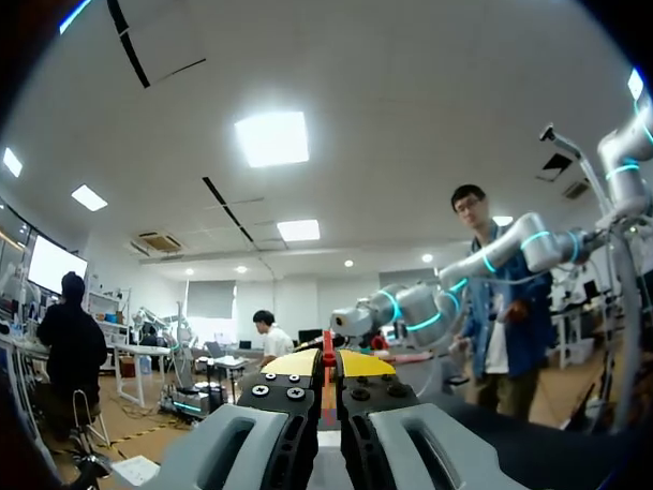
<question>which of pixel (212,331) and pixel (396,137) does the camera see from farther away
Answer in a sentence.</question>
<answer>Of pixel (212,331) and pixel (396,137), the one farther from the camera is pixel (212,331).</answer>
<question>Depth check: which is nearer the camera, pixel (176,266) or pixel (238,106)? Answer in a sentence.</question>
<answer>Of pixel (176,266) and pixel (238,106), the lower depth value goes to pixel (238,106).</answer>
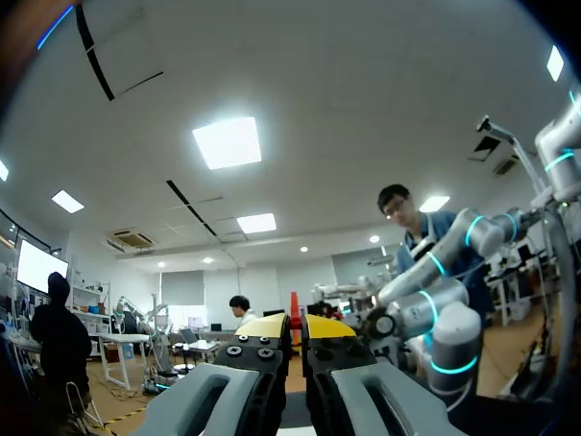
<question>which of pixel (404,147) and pixel (218,311) does the camera see from farther away
Answer in a sentence.</question>
<answer>Of pixel (404,147) and pixel (218,311), the one farther from the camera is pixel (218,311).</answer>
<question>Depth check: which is nearer the camera, pixel (452,127) or pixel (176,314)? Answer in a sentence.</question>
<answer>Of pixel (452,127) and pixel (176,314), the lower depth value goes to pixel (452,127).</answer>
